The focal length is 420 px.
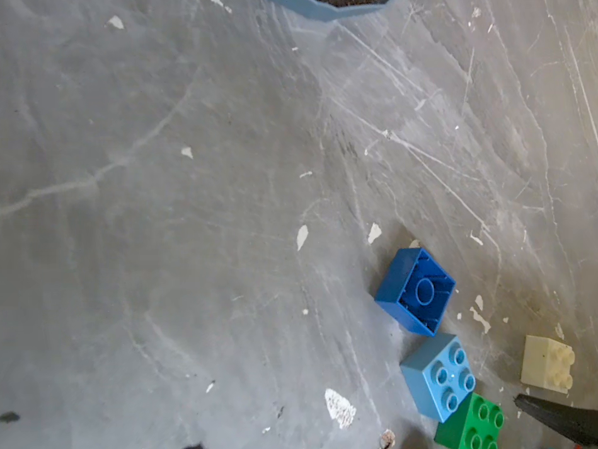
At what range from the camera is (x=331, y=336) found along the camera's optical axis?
0.679ft

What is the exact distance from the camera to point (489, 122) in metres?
0.276

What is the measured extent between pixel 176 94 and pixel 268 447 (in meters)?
0.144

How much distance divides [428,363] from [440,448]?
0.061 metres

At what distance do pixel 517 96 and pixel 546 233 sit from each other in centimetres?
10.1

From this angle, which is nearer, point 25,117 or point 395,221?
point 25,117

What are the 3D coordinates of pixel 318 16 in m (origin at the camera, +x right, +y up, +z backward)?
(0.012, 0.095, -0.212)

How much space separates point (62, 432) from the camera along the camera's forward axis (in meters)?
0.159

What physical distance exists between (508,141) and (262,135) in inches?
7.49

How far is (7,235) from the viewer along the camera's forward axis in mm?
157

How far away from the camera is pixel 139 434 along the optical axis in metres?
0.168

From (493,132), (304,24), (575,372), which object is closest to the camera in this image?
(304,24)

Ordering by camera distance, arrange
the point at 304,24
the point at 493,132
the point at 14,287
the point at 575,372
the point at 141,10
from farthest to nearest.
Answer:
the point at 575,372 → the point at 493,132 → the point at 304,24 → the point at 141,10 → the point at 14,287

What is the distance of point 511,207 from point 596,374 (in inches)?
6.83

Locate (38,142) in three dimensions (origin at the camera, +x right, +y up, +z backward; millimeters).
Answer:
(-84, 25, -163)

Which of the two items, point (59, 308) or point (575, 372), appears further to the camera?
point (575, 372)

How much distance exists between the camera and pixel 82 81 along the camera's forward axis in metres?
0.170

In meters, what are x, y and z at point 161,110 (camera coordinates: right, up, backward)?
(-0.051, 0.041, -0.181)

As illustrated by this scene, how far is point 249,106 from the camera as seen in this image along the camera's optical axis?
0.197m

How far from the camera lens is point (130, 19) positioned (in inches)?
7.04

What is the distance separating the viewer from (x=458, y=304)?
9.83 inches

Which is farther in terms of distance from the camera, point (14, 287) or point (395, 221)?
point (395, 221)

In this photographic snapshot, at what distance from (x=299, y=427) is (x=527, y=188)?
22.6 cm
